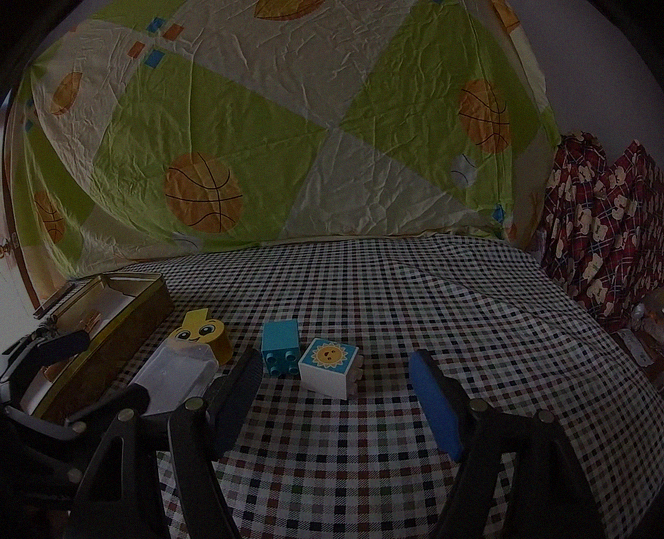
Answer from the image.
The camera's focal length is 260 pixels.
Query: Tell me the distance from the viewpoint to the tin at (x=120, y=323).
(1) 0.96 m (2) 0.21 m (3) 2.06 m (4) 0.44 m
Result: (2)
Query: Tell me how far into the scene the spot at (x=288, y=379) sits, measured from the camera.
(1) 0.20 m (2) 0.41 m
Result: (1)
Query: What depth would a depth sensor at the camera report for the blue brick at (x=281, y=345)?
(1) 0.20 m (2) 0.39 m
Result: (1)
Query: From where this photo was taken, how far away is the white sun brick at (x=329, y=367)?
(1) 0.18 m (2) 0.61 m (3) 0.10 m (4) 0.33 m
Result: (1)
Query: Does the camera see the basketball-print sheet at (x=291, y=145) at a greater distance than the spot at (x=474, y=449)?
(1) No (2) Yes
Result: (2)
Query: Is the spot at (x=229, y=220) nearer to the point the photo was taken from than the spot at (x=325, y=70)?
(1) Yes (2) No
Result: (2)
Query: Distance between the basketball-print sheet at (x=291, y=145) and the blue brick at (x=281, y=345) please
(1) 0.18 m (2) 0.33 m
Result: (2)
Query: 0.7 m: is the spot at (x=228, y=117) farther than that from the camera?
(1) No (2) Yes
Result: (1)
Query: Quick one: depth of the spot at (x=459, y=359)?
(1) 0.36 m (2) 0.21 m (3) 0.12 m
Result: (2)
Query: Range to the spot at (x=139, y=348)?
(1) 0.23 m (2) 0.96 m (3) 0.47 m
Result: (1)
